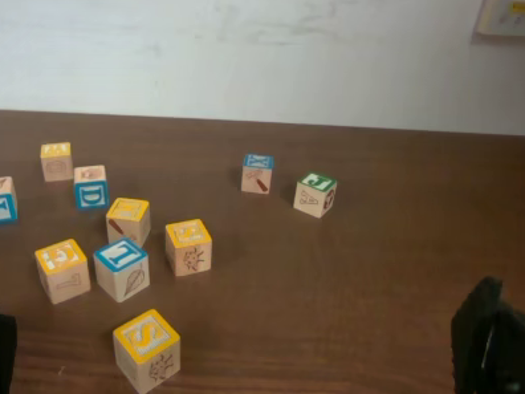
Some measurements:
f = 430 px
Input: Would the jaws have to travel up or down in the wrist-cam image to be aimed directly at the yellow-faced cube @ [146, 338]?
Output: down
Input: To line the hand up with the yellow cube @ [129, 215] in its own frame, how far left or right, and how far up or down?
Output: left: 7.3 centimetres, then down: 11.8 centimetres
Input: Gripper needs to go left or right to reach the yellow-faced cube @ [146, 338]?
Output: left
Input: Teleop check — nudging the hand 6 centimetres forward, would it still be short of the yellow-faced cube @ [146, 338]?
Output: yes
